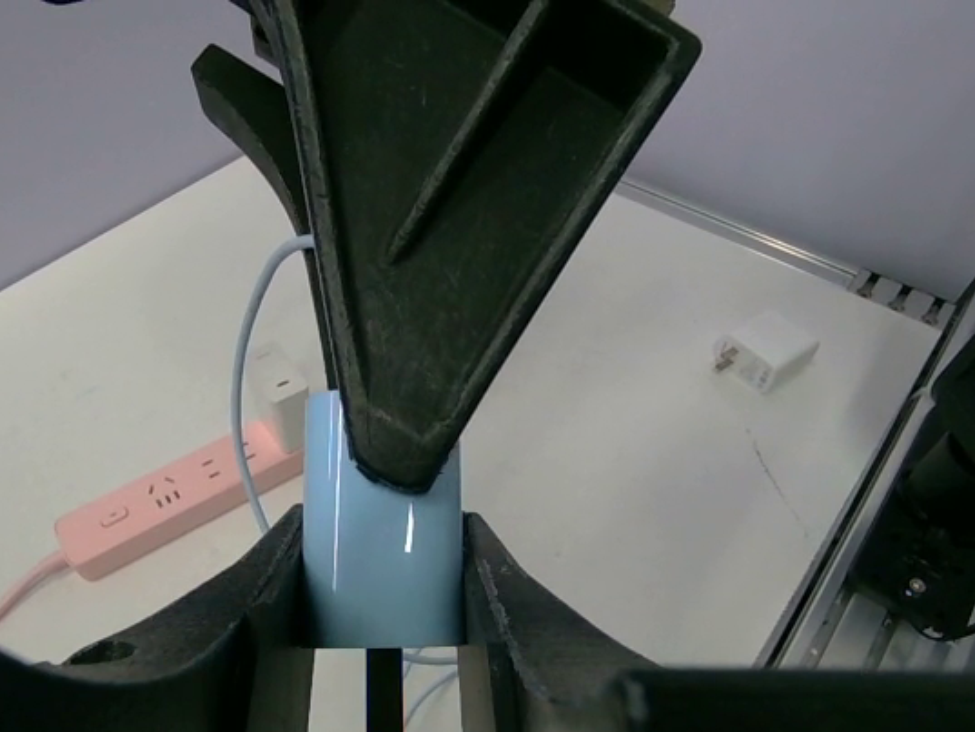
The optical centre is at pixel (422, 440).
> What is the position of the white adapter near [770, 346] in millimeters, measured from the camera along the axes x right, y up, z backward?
[279, 76, -567]
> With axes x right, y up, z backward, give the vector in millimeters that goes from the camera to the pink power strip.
[-171, -41, -489]
